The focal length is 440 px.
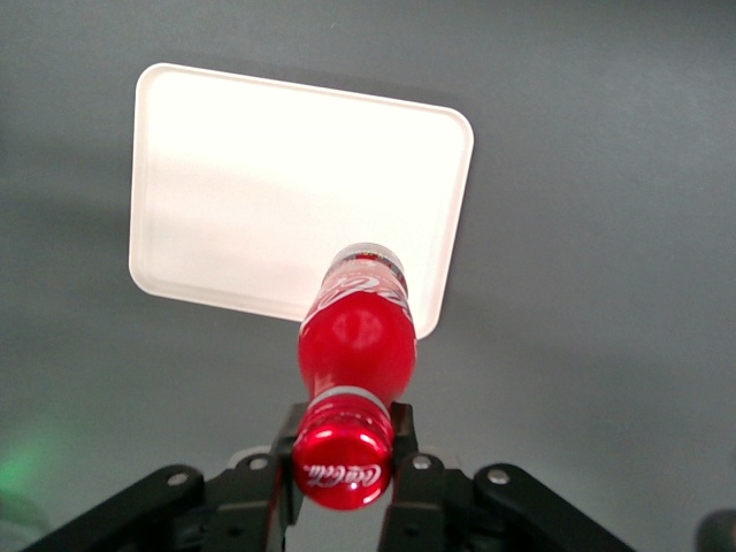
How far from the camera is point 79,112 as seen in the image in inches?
20.08

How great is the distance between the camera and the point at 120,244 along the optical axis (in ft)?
1.775

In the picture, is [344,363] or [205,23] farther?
[205,23]

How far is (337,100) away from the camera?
19.24 inches

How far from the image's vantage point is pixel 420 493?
0.096 m

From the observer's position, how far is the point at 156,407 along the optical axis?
1.924 ft

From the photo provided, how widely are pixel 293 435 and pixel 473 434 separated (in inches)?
19.25

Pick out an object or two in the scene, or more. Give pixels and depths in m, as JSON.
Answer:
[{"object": "bottle", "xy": [357, 340], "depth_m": 0.165}]

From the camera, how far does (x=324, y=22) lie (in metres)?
0.475

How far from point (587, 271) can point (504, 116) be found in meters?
0.203

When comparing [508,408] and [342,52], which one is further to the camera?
[508,408]

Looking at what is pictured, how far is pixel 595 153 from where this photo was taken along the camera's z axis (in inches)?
19.18

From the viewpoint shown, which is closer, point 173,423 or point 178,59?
point 178,59

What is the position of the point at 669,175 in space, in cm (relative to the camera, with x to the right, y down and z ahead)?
(32.9, -11.2, 48.7)

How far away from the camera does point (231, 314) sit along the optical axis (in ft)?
1.810

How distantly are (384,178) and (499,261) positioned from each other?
165 millimetres

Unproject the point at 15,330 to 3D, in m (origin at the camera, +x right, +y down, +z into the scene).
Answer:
(-0.469, 0.071, 0.574)

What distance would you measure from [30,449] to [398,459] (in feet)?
2.364
